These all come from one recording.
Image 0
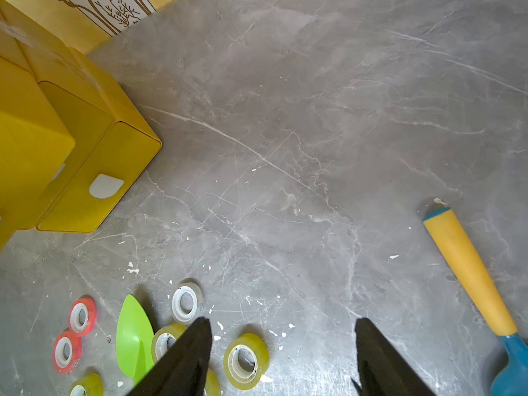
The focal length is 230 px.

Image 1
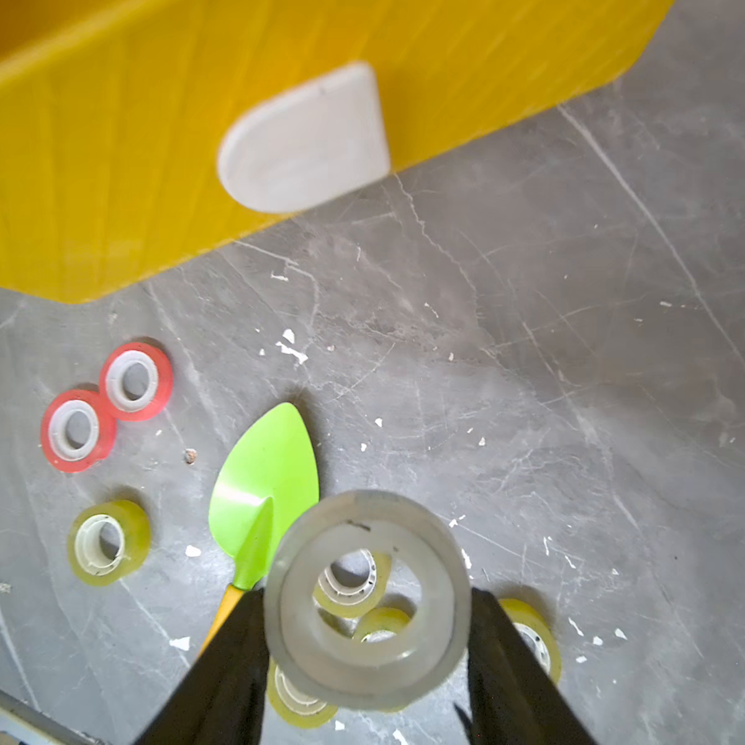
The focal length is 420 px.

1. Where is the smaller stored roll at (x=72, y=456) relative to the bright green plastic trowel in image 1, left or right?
left
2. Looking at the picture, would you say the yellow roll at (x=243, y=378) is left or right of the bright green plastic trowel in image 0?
right
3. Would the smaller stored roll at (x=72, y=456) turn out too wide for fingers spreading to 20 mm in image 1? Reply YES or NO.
YES
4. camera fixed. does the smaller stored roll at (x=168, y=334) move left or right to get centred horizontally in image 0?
right
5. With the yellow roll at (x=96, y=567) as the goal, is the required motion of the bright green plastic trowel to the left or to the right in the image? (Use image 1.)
left
